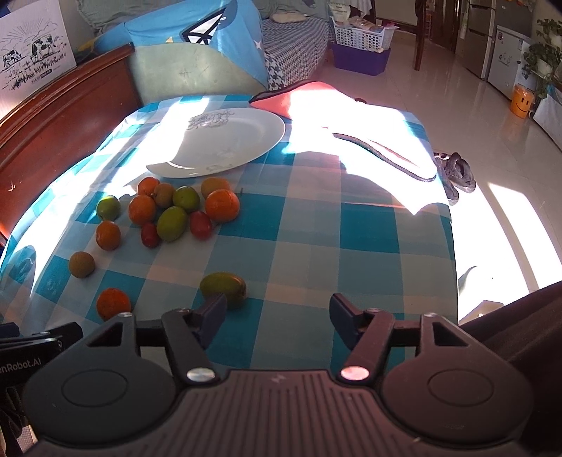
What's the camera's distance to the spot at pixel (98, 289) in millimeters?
214 mm or so.
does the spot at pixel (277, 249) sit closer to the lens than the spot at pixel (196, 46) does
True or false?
True
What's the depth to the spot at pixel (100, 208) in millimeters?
257 mm or so.
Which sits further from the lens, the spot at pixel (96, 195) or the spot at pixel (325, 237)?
The spot at pixel (96, 195) is the farther one.
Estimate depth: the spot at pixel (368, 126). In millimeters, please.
About 328 mm.
